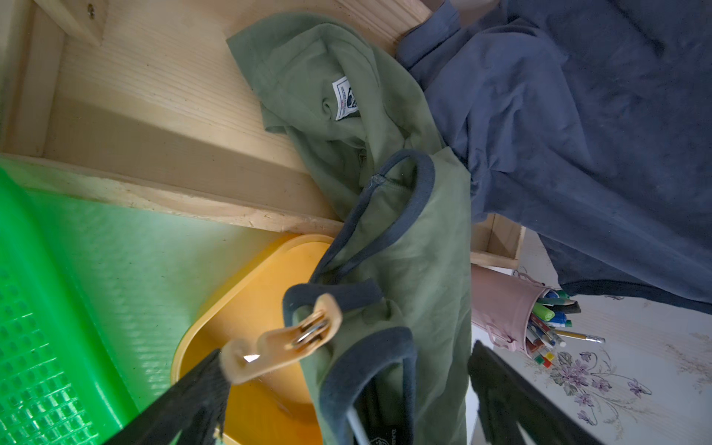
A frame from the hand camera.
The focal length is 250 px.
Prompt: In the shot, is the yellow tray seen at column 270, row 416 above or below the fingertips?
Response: below

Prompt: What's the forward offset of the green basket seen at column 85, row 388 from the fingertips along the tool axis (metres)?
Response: 0.013

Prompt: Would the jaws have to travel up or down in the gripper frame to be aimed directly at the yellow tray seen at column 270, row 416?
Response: down

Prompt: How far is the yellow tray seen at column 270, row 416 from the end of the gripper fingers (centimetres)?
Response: 23.3

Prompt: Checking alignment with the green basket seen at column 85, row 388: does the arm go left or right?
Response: left

